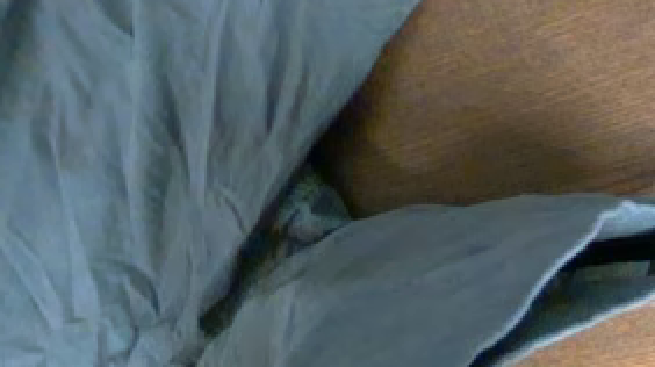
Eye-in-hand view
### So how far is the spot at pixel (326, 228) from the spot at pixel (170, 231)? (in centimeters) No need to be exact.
9cm

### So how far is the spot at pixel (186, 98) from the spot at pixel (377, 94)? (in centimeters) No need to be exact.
10cm

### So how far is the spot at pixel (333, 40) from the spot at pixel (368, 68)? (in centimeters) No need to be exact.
2cm

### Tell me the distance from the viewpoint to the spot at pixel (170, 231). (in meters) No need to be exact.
0.43m

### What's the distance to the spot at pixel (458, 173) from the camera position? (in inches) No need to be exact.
15in

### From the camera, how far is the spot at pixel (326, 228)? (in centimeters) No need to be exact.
40cm

